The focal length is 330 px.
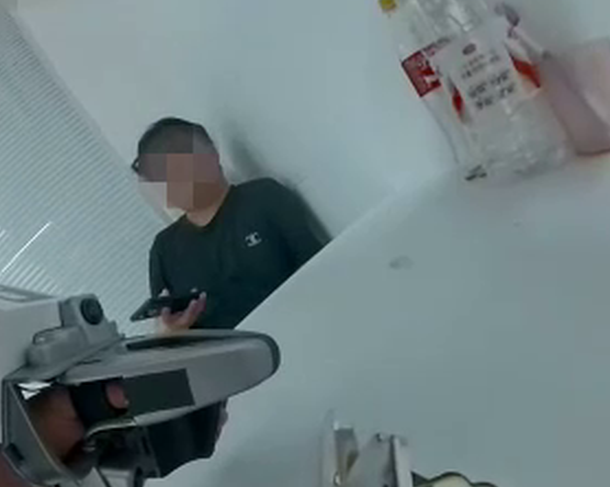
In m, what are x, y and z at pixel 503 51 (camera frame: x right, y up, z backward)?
(0.166, 0.186, -0.265)

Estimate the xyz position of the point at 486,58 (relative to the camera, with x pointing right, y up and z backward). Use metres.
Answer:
(0.150, 0.177, -0.270)

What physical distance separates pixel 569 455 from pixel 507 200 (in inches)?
10.17

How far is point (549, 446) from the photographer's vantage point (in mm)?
86

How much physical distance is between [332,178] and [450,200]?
35.1 centimetres

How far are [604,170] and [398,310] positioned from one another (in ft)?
0.714

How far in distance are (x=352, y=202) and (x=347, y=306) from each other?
16.49 inches

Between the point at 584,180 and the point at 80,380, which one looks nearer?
the point at 80,380

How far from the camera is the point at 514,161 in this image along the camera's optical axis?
0.308 meters

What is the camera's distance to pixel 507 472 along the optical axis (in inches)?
3.48

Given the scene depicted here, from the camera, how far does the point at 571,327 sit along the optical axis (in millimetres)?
124

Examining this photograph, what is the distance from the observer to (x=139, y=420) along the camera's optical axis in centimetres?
15.2

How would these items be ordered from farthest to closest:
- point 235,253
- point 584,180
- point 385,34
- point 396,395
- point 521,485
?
point 235,253 → point 385,34 → point 584,180 → point 396,395 → point 521,485

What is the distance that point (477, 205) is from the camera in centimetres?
32.1

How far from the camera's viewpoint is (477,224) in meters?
0.284

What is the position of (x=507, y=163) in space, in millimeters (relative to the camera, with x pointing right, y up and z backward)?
(206, 95, -317)

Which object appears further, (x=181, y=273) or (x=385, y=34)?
(x=181, y=273)

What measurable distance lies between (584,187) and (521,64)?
5.22 inches

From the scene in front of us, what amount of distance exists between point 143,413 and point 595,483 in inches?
7.93

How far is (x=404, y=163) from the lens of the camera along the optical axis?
1.785ft

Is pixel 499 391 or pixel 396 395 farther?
pixel 396 395

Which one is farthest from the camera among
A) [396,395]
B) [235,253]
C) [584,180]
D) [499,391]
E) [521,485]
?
[235,253]

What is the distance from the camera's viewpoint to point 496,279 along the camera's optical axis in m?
0.198
